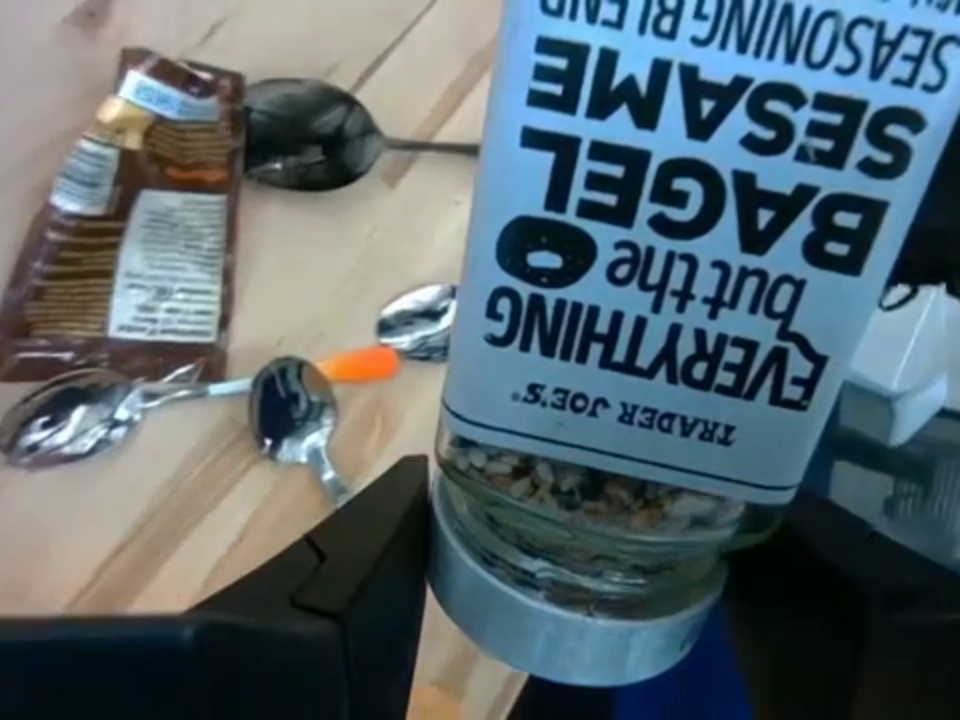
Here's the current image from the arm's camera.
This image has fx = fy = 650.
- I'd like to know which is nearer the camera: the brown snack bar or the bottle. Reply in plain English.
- The bottle, by the look of it.
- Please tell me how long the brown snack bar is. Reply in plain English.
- close to 11.4 centimetres
